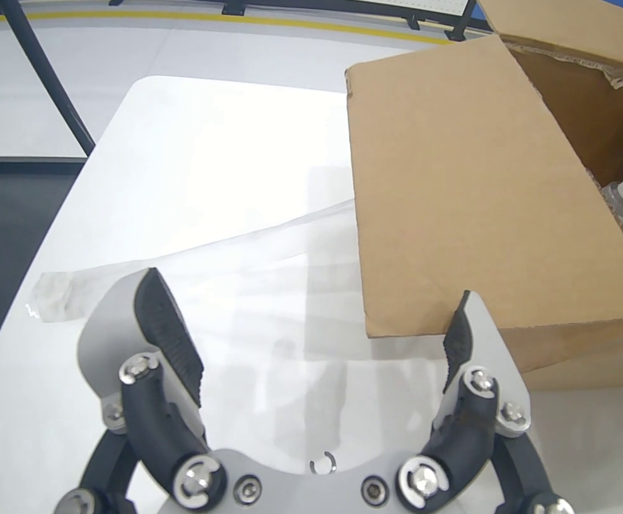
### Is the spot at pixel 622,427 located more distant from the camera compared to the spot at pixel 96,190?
no

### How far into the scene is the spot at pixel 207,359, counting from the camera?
The depth of the spot at pixel 207,359 is 23.8cm.

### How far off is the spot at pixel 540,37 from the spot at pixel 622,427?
A straight line from the spot at pixel 622,427 to the spot at pixel 540,37 would be 33.6cm long.

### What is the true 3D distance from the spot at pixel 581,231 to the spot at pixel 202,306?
The spot at pixel 581,231 and the spot at pixel 202,306 are 26.1cm apart.

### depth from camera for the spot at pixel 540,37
The photo places the spot at pixel 540,37 at a depth of 23.3cm.

